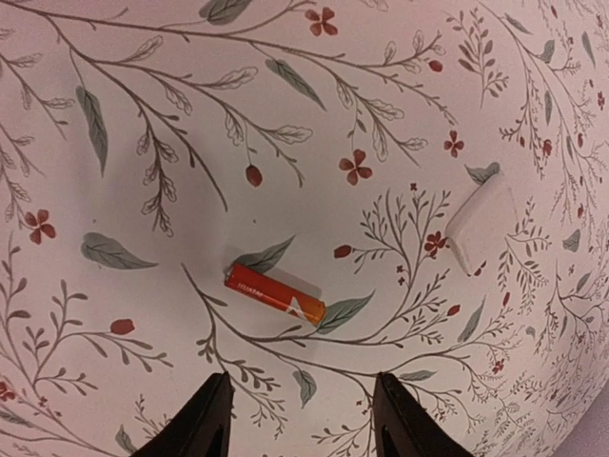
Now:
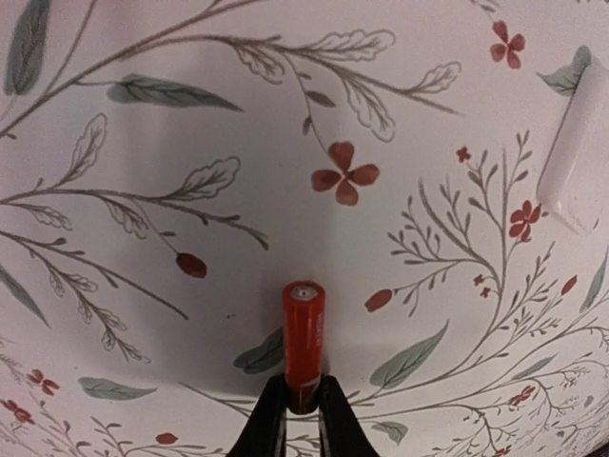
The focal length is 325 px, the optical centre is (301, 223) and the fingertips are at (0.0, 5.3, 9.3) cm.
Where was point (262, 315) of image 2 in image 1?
[274, 228]
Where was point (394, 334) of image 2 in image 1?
[341, 283]
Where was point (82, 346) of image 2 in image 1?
[120, 202]
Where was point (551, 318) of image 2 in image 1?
[437, 332]
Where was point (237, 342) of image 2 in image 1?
[247, 243]
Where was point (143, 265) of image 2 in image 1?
[223, 161]
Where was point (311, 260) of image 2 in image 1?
[319, 205]
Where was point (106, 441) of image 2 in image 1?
[52, 315]
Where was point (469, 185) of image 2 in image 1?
[411, 205]
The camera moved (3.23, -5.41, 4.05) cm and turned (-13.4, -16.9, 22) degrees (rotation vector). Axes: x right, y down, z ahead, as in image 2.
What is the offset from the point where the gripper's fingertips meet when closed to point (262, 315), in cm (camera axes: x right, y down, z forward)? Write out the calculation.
In image 1: (274, 228)
Lens distortion: small
With the camera's turn undone = (274, 228) rotated by (13.4, 16.9, -22) degrees = (358, 143)
Shift in y = 143 − 315 = -172 px
Pixels from centre = 143 − 223 = -80 px
Depth = (focal length × move down − pixels from centre × move ahead) / shift = (325 × (-5.41) − (-80) × 4.05) / (-172) = (-1758.25 − (-324)) / (-172) = -1434.25 / (-172) = 8.3 cm
Right of the camera = (x − centre x) × depth / focal length = (262 − 301) × 8.3 / 325 = -1.0 cm
Down from the camera = (y − centre y) × depth / focal length = (315 − 223) × 8.3 / 325 = 2.3 cm
Offset = (right, down, depth) − fingertips = (-1.0, 2.3, 8.3) − (0.0, 5.3, 9.3) = (-1.0, -3.0, -1.0) cm
If I closed now, would that point be between the fingertips? no
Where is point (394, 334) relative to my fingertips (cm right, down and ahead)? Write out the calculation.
In image 1: (341, 283)
Lens distortion: small
With the camera's turn undone = (341, 283) rotated by (13.4, 16.9, -22) degrees = (449, 169)
Shift in y = 169 − 334 = -165 px
Pixels from centre = 169 − 223 = -54 px
Depth = (focal length × move down − pixels from centre × move ahead) / shift = (325 × (-5.41) − (-54) × 4.05) / (-165) = (-1758.25 − (-218.7)) / (-165) = -1539.55 / (-165) = 9.3 cm
Right of the camera ≈ 2.9 cm
Down from the camera ≈ 3.4 cm
Offset = (right, down, depth) − fingertips = (2.9, 3.4, 9.3) − (0.0, 5.3, 9.3) = (2.9, -1.9, 0.0) cm
If I closed now, would that point be between the fingertips? maybe
